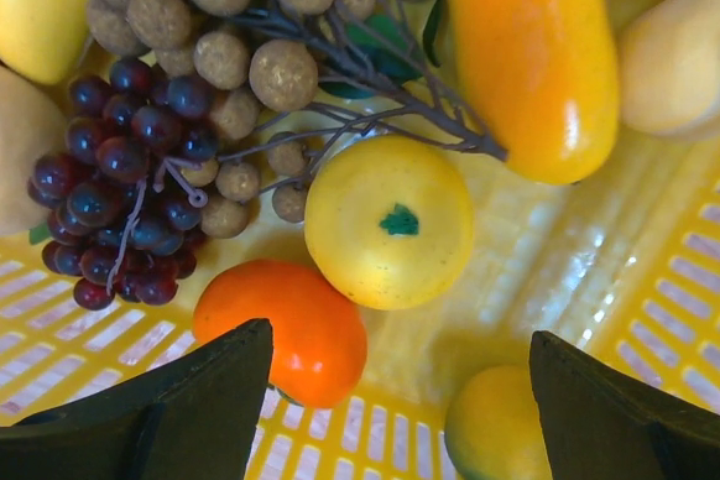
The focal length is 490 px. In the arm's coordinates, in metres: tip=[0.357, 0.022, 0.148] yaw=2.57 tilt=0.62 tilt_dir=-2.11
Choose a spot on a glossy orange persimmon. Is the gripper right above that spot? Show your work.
Glossy orange persimmon: pixel (317, 325)
Spot straight below the gripper: (404, 284)
Error right in the picture ≈ -0.039 m
Error up in the picture ≈ -0.022 m
Picture right, in the arm's axes = (cos(yaw), sin(yaw)) = (cos(2.57), sin(2.57)) = (-0.841, 0.541)
Picture up, in the arm's axes = (-sin(yaw), cos(yaw)) = (-0.541, -0.841)
Move = error right × picture right + error up × picture up = -0.039 × (-0.841, 0.541) + (-0.022) × (-0.541, -0.841) = (0.045, -0.003) m
Target = tip + move = (0.357, 0.022) + (0.045, -0.003) = (0.402, 0.019) m
Length of the move = √(0.045² + (-0.003)²) = 0.045 m
Lined up (within 0.02 m)? 0.045 ≥ 0.02, so no
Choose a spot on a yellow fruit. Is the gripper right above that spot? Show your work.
Yellow fruit: pixel (389, 207)
Spot straight below the gripper: (404, 284)
Error right in the picture ≈ -0.008 m
Error up in the picture ≈ 0.033 m
Picture right, in the arm's axes = (cos(yaw), sin(yaw)) = (cos(2.57), sin(2.57)) = (-0.841, 0.541)
Picture up, in the arm's axes = (-sin(yaw), cos(yaw)) = (-0.541, -0.841)
Move = error right × picture right + error up × picture up = -0.008 × (-0.841, 0.541) + 0.033 × (-0.541, -0.841) = (-0.011, -0.032) m
Target = tip + move = (0.357, 0.022) + (-0.011, -0.032) = (0.346, -0.010) m
Length of the move = √((-0.011)² + (-0.032)²) = 0.034 m
Lined up (within 0.02 m)? 0.034 ≥ 0.02, so no
